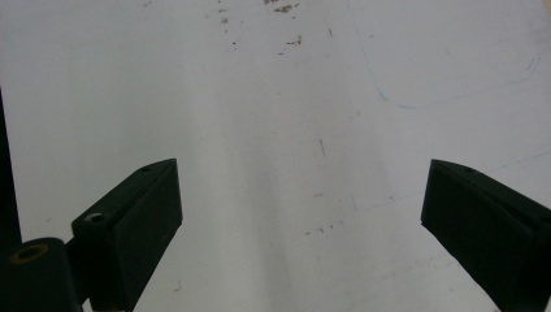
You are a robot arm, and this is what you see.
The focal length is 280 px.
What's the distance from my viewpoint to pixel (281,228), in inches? 9 inches
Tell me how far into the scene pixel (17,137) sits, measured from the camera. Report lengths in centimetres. 22 centimetres
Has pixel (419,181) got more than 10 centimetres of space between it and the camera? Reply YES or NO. YES
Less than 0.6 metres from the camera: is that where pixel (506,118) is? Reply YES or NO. YES
